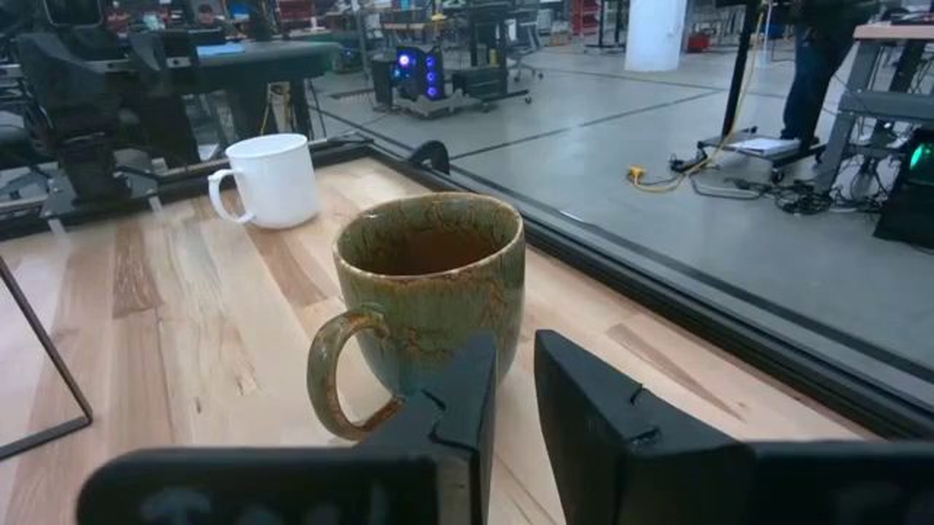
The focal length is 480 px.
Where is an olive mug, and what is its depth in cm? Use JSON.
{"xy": [425, 298], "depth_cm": 21.5}
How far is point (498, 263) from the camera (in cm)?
22.1
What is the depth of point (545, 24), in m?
6.24
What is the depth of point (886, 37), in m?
2.17
